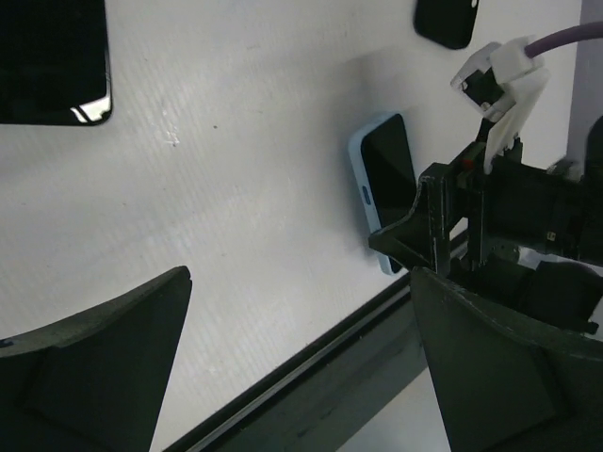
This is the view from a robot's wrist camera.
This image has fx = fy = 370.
* **estimated depth of point 247,316 (cm):** 31.5
* **estimated depth of point 343,354 (cm):** 40.1
* **estimated depth of point 554,305 (cm):** 41.1
* **estimated depth of point 415,101 (cm):** 36.0
* **estimated depth of point 167,171 (cm):** 24.4
* **estimated depth of point 421,38 (cm):** 34.3
